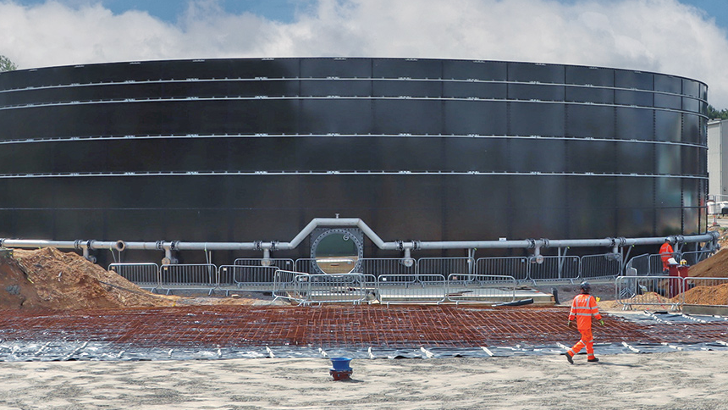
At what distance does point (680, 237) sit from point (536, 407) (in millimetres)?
26233

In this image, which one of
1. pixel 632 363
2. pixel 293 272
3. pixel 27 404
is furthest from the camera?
pixel 293 272

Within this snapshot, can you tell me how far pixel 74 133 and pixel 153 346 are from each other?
1759cm

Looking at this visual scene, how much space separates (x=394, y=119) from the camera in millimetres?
30910

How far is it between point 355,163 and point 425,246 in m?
3.92

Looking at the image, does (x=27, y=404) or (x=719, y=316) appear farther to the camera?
(x=719, y=316)

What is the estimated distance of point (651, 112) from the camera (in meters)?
35.5

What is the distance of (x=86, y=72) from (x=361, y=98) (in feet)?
34.4

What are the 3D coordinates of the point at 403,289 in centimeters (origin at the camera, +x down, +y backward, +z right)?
(261, -2626, 121)

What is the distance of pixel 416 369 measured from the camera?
15.0 meters

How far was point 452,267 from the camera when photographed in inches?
1224

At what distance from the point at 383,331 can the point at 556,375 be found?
206 inches

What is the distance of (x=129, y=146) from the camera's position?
3126 centimetres

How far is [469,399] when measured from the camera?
12.6 metres

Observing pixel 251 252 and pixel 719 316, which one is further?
pixel 251 252

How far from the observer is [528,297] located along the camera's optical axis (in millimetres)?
26402

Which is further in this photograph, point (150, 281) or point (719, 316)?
point (150, 281)

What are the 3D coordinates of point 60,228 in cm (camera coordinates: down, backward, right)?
(90, -3243, -1173)

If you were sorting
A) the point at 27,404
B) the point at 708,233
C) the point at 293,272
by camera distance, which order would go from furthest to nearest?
the point at 708,233 → the point at 293,272 → the point at 27,404

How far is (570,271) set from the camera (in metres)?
32.4

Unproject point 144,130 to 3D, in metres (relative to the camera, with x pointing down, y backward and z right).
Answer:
(-2.77, -31.16, -8.12)

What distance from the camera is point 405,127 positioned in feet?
102

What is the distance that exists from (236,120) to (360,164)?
4.75 meters
